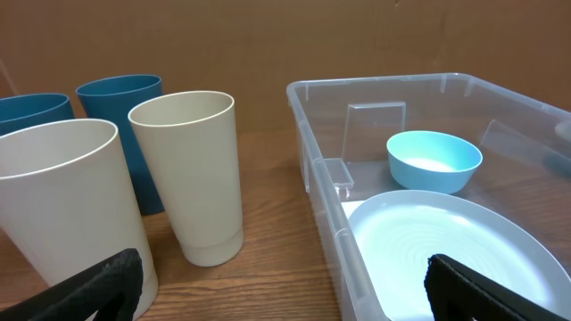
- The pale blue bowl at (434, 160) to the right of the gripper? Write 1 for yes and 0 for no.
- 1
- which direction should the gripper slide sideways so it gets closer to the container at (351, 111)?
- Right.
- Which way — right or left — should the gripper move to back off from the plate at (411, 224)?
- Left.
- Is the container at (351, 111) down or up from the plate at (411, 224), going by the image?
- Up.
